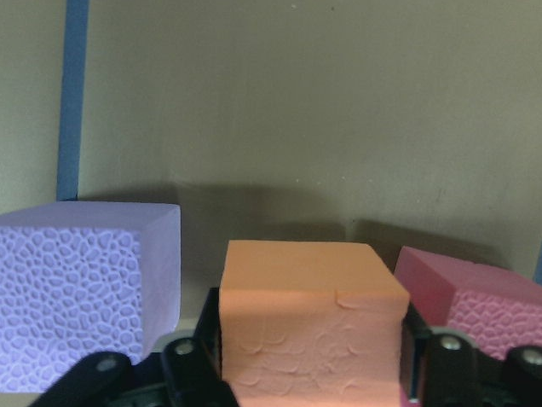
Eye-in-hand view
Of the two, the surface at (220, 180) and the surface at (164, 396), the one nearest the camera is the surface at (164, 396).
The distance between the camera and the surface at (185, 212) comes out to 8 inches.
The actual distance between the surface at (97, 188) and the surface at (3, 326) is close to 3 inches.
Seen from the camera, of the surface at (104, 20) and the surface at (247, 374) the further one is the surface at (104, 20).
Of the surface at (97, 188) and the surface at (3, 326), the one in front from the camera's view is the surface at (3, 326).
The distance separating the surface at (185, 212) and the surface at (104, 20) is roughly 4 inches.
